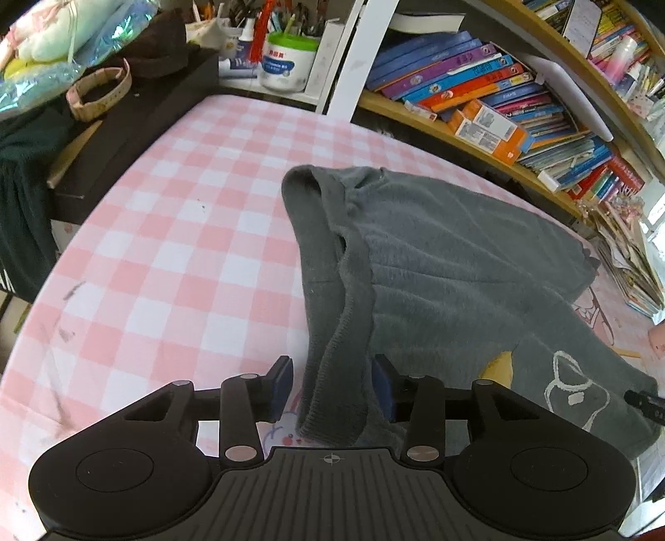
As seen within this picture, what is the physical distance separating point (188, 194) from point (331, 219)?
0.129 meters

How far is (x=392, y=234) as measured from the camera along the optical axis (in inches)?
10.81

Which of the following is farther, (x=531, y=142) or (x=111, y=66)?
(x=531, y=142)

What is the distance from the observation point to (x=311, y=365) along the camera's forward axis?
0.181 metres

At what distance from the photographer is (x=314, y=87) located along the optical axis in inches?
18.08

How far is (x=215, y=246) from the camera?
0.222 meters

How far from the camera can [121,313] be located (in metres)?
0.166

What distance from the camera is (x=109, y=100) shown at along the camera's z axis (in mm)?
232

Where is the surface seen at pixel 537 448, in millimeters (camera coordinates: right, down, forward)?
(47, 37, 53)

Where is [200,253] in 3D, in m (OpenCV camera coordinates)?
(-0.098, -0.026, 0.214)

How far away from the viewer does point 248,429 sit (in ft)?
0.227

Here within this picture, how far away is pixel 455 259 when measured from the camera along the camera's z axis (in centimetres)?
28.1

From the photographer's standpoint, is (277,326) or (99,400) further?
(277,326)

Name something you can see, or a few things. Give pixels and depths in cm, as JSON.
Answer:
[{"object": "white jar", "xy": [287, 62], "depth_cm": 40.2}, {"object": "pink checked tablecloth", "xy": [187, 249], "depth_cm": 21.2}, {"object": "bookshelf", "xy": [498, 104], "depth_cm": 45.7}]

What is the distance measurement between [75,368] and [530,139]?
0.701 metres

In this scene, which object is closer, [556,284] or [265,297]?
[265,297]

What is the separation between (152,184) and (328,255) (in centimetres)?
17.6

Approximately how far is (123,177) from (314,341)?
236 millimetres
